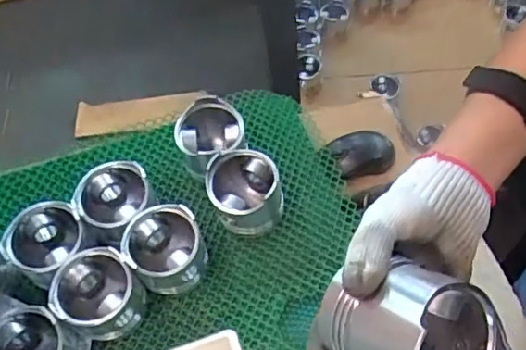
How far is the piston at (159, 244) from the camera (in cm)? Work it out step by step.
Endpoints: (164, 204), (164, 295)
True size ≈ 9.4 cm
Apparent size = 295 - 204 = 91 px
Focal length ≈ 580 px
Distance = focal length * true size / apparent size = 580 * 9.4 / 91 = 59.9 cm
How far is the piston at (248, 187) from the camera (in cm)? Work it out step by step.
Endpoints: (245, 148), (245, 235)
True size ≈ 9.5 cm
Apparent size = 235 - 148 = 87 px
Distance = focal length * true size / apparent size = 580 * 9.5 / 87 = 63.3 cm
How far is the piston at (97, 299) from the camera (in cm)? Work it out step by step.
Endpoints: (48, 293), (146, 293)
True size ≈ 9.8 cm
Apparent size = 146 - 48 = 98 px
Distance = focal length * true size / apparent size = 580 * 9.8 / 98 = 58.0 cm
